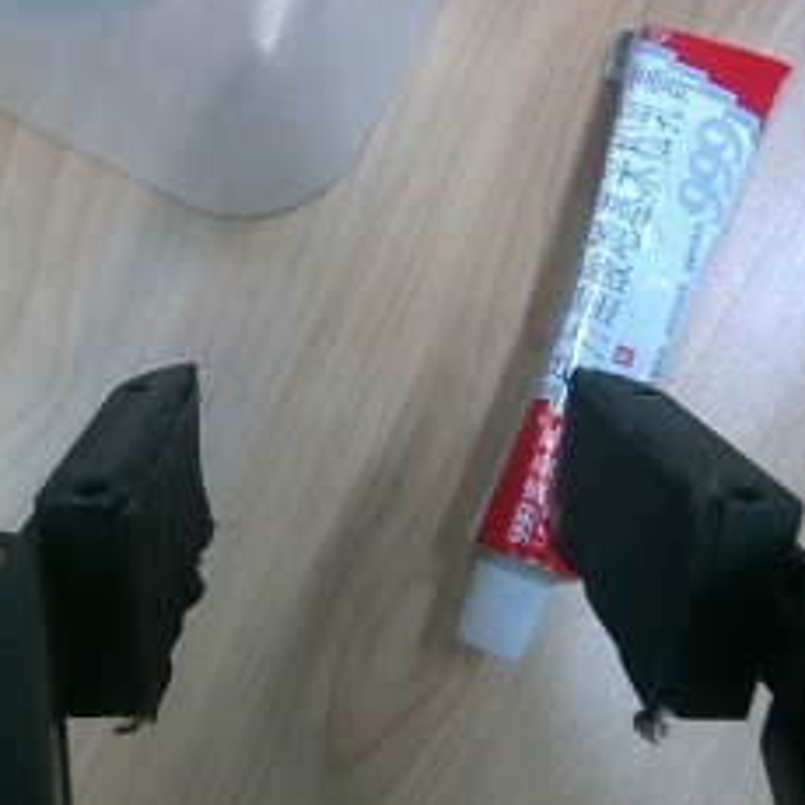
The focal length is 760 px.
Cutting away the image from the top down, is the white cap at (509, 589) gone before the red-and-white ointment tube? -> no
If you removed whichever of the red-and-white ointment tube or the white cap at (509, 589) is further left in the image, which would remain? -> the red-and-white ointment tube
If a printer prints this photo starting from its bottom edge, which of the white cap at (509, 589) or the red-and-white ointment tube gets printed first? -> the white cap
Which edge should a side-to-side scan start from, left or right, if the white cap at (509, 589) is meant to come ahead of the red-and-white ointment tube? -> left
